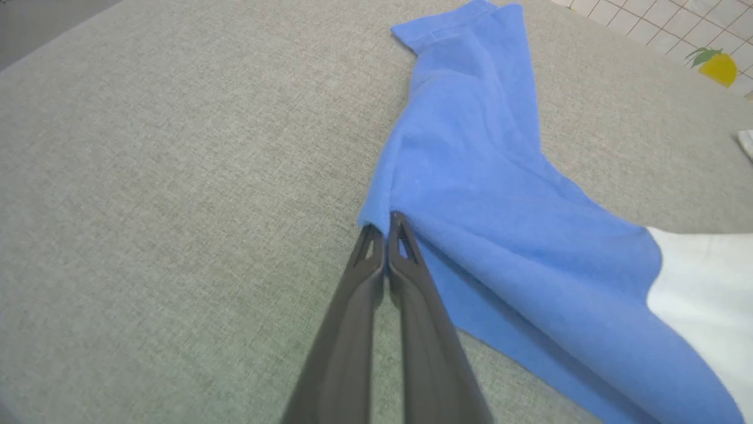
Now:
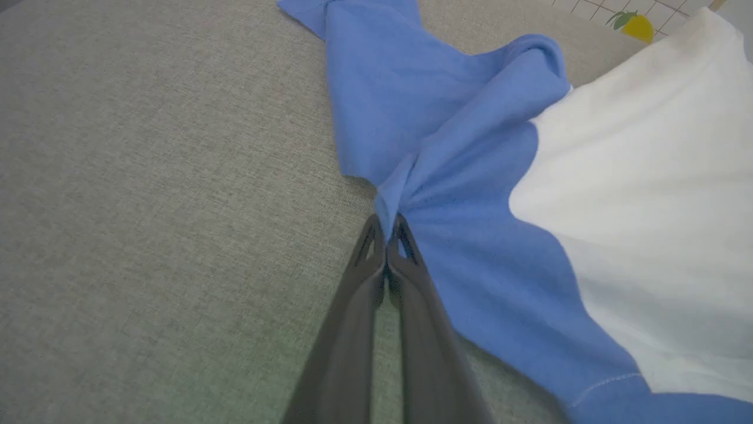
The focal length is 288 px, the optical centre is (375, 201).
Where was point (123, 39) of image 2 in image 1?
[245, 48]
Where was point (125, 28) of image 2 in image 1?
[246, 37]
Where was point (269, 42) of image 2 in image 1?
[382, 68]
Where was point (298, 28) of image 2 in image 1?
[409, 56]
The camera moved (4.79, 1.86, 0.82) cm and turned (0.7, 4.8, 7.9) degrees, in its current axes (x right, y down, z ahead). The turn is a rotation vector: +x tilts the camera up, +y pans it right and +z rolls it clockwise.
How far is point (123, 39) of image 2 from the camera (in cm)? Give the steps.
Match in image 1: (245, 48)
Lens distortion: too large to triangulate
Estimated depth ≈ 18.6 cm
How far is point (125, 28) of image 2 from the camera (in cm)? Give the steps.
Match in image 1: (246, 37)
Lens distortion: too large to triangulate
Estimated depth ≈ 19.2 cm
